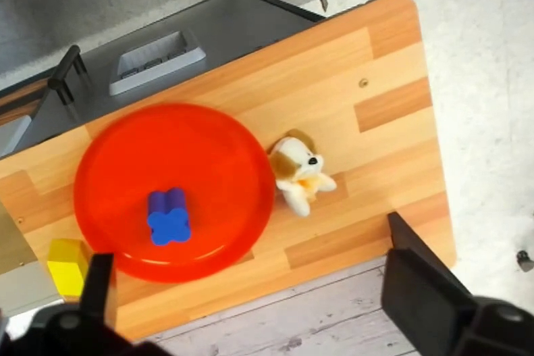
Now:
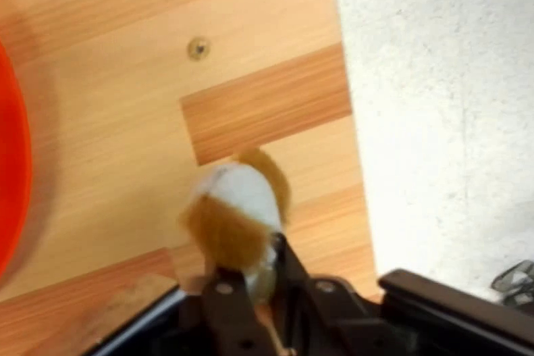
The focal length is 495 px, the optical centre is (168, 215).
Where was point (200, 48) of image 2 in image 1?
[365, 83]
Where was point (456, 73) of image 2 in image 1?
[501, 41]
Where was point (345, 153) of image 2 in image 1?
[431, 124]
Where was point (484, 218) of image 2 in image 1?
[527, 157]
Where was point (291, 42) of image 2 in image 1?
[407, 76]
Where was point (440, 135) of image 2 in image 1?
[488, 92]
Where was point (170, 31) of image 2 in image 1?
[351, 76]
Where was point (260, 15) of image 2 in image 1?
[392, 65]
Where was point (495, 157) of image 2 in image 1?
out of view
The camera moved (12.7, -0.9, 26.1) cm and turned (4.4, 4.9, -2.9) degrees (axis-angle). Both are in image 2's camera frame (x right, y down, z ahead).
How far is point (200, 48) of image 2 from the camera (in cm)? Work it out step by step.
In image 1: (365, 83)
Lens distortion: small
Corrected for the turn = (365, 83) rotated by (-4.4, -4.9, 2.9) degrees = (320, 135)
Parallax in x = 320 − 200 = 120 px
Pixels from centre = 320 − 168 = 152 px
Depth = (focal length × move right − pixels from centre × move ahead) / parallax = (495 × 12.7 − 152 × 26.1) / 120 = (6286.5 − 3967.2) / 120 = 2319.3 / 120 = 19.3 cm
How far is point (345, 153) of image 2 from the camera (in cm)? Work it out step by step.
In image 1: (431, 124)
Lens distortion: small
Corrected for the turn = (431, 124) rotated by (-4.4, -4.9, 2.9) degrees = (380, 177)
Parallax in x = 380 − 345 = 35 px
Pixels from centre = 380 − 168 = 212 px
Depth = (focal length × move right − pixels from centre × move ahead) / parallax = (495 × 12.7 − 212 × 26.1) / 35 = (6286.5 − 5533.2) / 35 = 753.3 / 35 = 21.5 cm
